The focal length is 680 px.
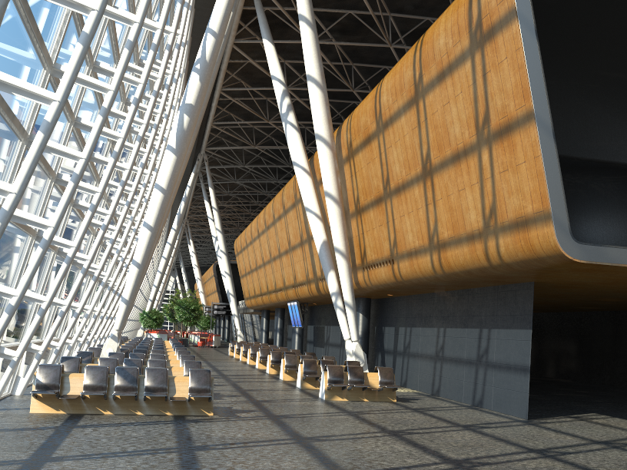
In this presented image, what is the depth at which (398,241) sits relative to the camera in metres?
17.5

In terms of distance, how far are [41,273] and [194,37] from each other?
1857cm

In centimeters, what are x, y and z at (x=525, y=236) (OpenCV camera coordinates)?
(364, 2, 1157)

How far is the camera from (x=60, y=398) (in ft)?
38.7

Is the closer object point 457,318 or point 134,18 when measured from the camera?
point 134,18

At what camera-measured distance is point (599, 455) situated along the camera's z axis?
33.0 feet

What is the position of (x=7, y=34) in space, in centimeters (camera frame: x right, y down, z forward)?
(-356, -231, 847)

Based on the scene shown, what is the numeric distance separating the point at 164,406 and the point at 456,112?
795cm

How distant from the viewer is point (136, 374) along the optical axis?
12699 millimetres

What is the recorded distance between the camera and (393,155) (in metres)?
17.0

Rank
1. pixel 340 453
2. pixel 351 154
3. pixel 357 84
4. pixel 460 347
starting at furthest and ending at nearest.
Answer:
1. pixel 357 84
2. pixel 351 154
3. pixel 460 347
4. pixel 340 453

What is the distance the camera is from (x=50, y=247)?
47.4ft

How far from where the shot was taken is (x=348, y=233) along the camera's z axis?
21.7m

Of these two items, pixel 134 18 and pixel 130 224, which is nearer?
pixel 134 18

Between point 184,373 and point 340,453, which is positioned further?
point 184,373

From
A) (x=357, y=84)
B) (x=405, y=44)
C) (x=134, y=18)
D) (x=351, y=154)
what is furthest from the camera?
(x=357, y=84)

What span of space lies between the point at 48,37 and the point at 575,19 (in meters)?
10.0

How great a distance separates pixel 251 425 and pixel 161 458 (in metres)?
3.36

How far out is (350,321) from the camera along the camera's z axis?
846 inches

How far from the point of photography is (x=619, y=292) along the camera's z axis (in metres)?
16.4

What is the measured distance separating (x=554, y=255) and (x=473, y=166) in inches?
108

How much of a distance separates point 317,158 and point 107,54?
1017cm

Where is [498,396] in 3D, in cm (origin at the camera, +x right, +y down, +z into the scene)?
(438, 380, 1555)
